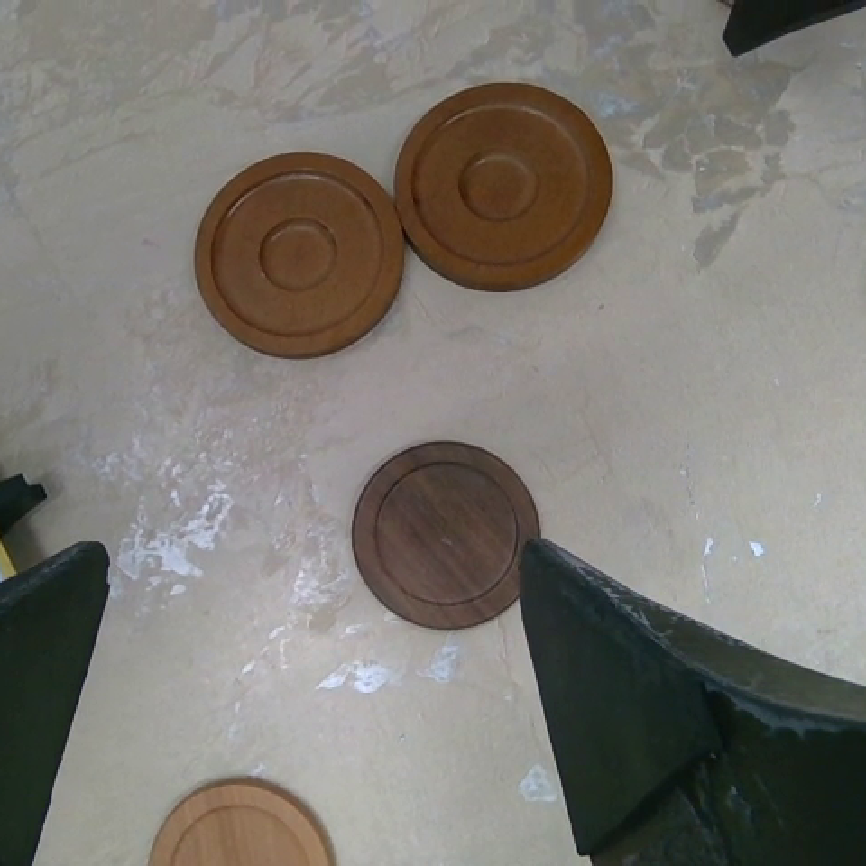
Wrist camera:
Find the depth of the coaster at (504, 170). About 359 millimeters
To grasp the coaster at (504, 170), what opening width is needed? About 107 millimeters
